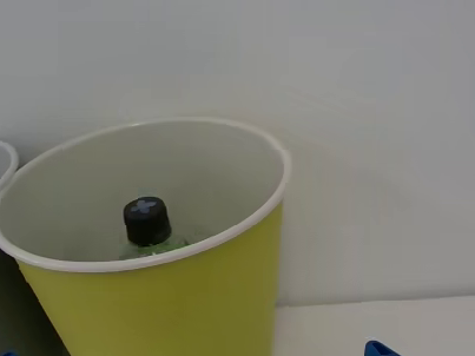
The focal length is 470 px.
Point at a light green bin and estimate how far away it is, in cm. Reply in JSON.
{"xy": [165, 343], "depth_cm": 28.4}
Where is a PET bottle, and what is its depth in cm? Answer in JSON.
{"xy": [146, 228], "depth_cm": 30.1}
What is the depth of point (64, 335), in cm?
31.3
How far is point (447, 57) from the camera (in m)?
0.36
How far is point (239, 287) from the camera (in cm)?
28.0
